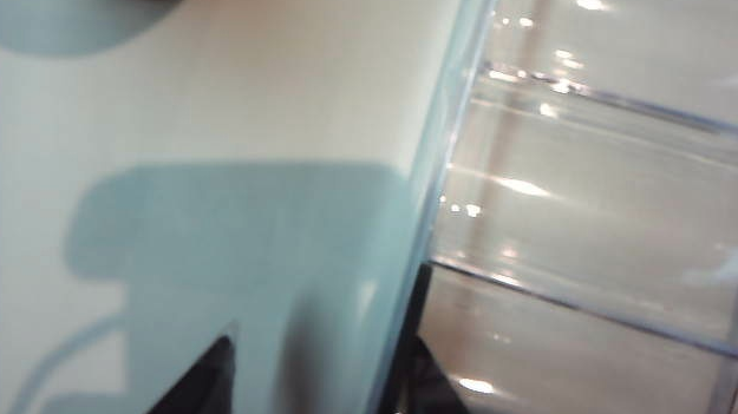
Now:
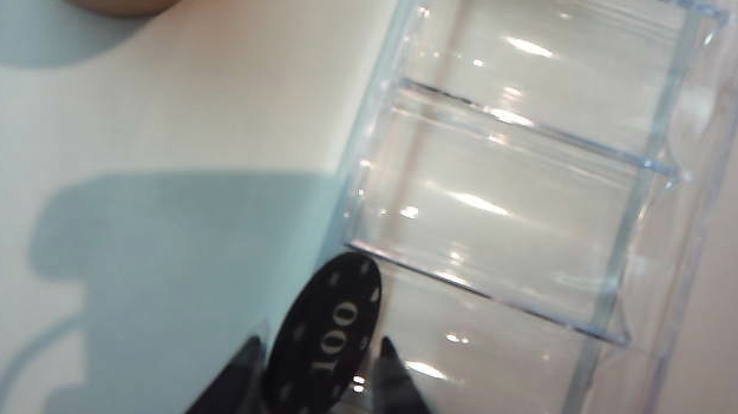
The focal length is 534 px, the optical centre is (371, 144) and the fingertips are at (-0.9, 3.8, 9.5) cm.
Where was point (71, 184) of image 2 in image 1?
[104, 178]
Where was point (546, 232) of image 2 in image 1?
[661, 234]
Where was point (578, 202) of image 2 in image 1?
[698, 195]
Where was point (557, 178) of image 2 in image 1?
[672, 168]
